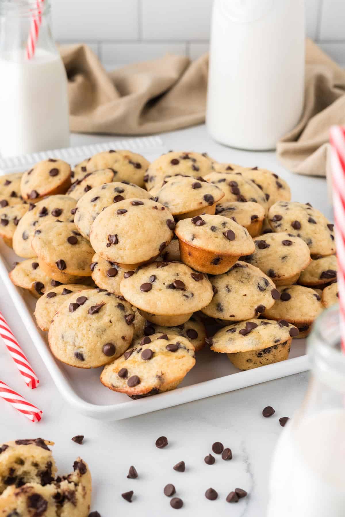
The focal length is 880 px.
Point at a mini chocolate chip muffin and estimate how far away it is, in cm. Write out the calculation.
Pixel: (151, 367)
Endpoints: (103, 384), (193, 351)
Apparent size = √((193 - 103)² + (384 - 351)²) = 96 px
Physical size ≈ 5.0 cm
Depth = focal length · physical size / apparent size = 880 · 5.0 / 96 = 45.8 cm
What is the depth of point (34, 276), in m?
0.547
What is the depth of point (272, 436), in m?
0.461
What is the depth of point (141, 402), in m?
0.448
